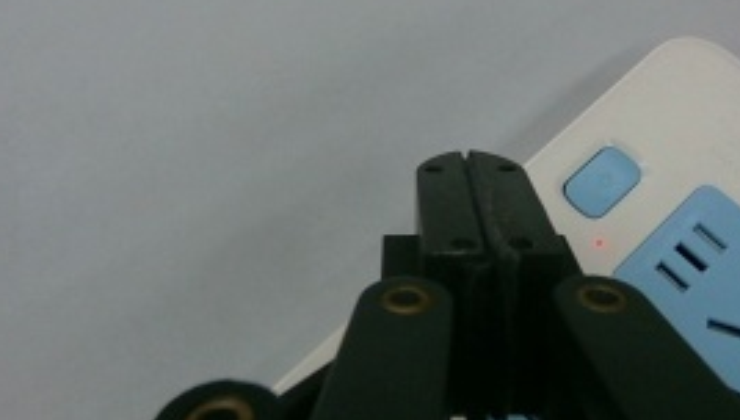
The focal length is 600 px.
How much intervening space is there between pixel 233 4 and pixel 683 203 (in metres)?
0.159

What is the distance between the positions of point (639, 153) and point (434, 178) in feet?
0.198

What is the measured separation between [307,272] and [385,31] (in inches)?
3.28

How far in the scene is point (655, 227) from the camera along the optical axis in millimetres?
131

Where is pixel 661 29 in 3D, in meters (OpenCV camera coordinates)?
(0.093, -0.057, 0.180)

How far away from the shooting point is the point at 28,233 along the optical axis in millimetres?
189

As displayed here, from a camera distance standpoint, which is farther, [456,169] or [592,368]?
[456,169]

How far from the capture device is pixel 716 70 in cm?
14.2

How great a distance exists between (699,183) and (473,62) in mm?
81

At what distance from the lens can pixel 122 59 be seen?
0.682ft

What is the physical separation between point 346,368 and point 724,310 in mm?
97

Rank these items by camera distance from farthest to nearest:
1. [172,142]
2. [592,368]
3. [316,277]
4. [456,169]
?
[172,142] > [316,277] > [456,169] > [592,368]

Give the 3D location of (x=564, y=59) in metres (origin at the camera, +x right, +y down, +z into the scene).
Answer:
(0.061, -0.047, 0.182)

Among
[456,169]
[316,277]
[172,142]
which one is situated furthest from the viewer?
[172,142]

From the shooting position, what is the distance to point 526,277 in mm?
79

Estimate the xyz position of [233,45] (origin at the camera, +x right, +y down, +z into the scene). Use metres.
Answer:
(-0.046, -0.056, 0.203)

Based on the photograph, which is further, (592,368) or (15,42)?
(15,42)

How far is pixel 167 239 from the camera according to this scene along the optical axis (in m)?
0.182

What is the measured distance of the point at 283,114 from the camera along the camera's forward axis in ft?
0.626

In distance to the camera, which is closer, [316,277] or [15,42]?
[316,277]

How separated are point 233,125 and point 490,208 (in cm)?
12.1

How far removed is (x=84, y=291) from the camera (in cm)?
18.0

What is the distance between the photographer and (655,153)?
0.448 feet
